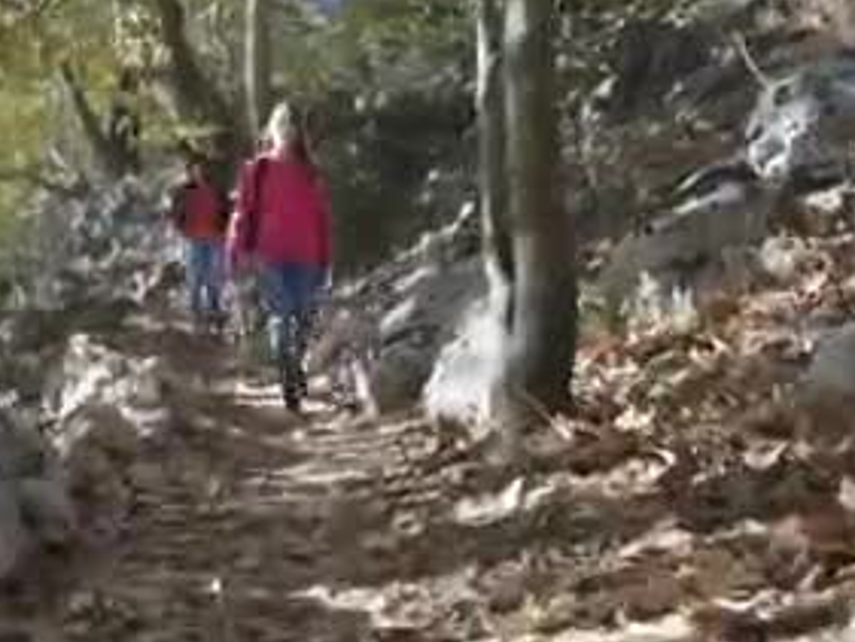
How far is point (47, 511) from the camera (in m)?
7.50
